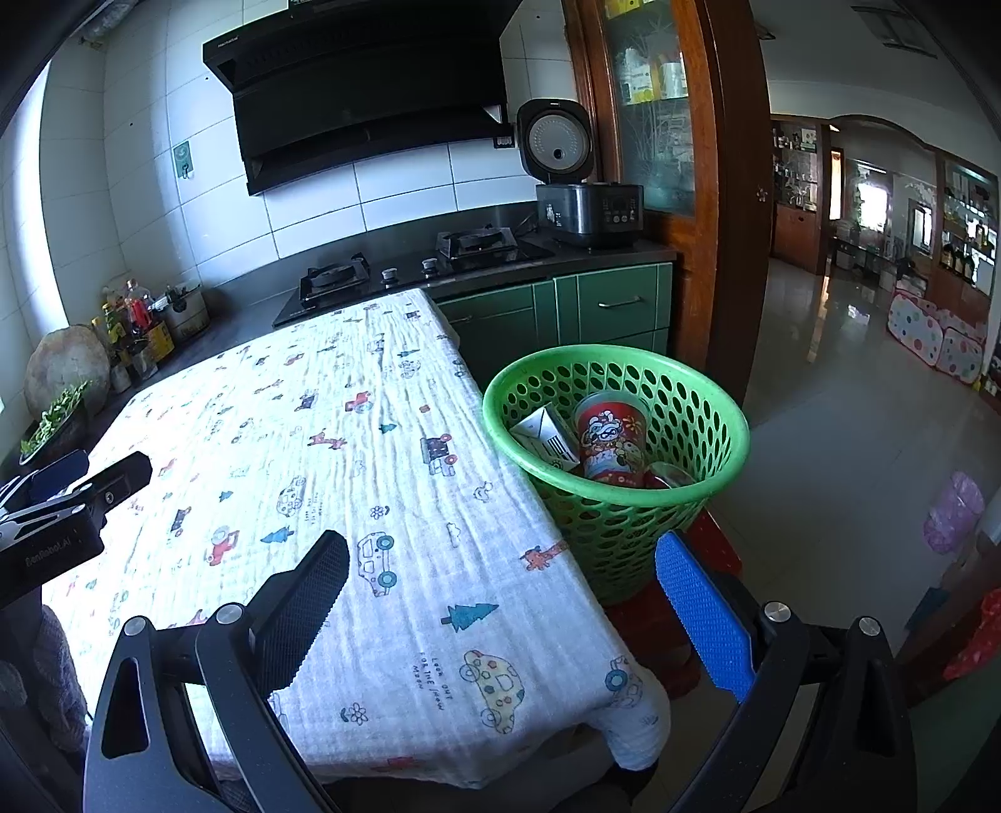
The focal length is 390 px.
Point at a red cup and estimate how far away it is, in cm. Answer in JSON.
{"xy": [610, 444], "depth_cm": 36.6}
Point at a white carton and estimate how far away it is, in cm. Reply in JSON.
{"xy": [545, 435], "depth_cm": 36.5}
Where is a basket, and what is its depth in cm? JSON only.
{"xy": [720, 451], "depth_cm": 36.3}
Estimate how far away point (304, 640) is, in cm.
7.2
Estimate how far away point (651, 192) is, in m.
1.087
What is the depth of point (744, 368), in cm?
114.5
